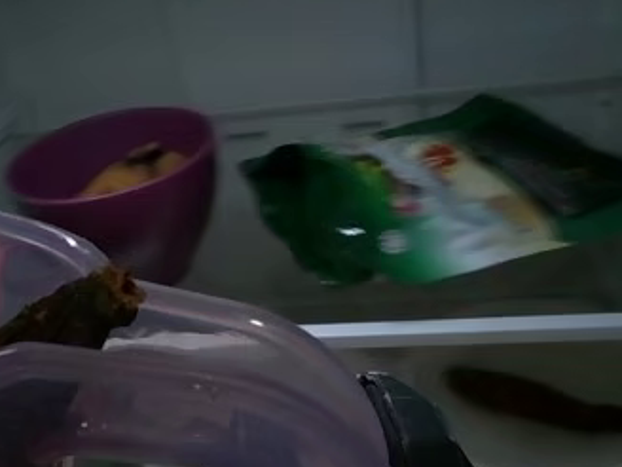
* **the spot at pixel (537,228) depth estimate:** 340 millimetres
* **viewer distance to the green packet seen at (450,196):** 344 millimetres
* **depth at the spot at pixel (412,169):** 359 millimetres
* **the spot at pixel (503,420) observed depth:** 443 millimetres
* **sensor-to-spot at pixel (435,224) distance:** 329 millimetres
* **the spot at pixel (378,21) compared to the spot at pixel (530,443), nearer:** The spot at pixel (530,443)
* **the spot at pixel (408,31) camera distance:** 542 millimetres
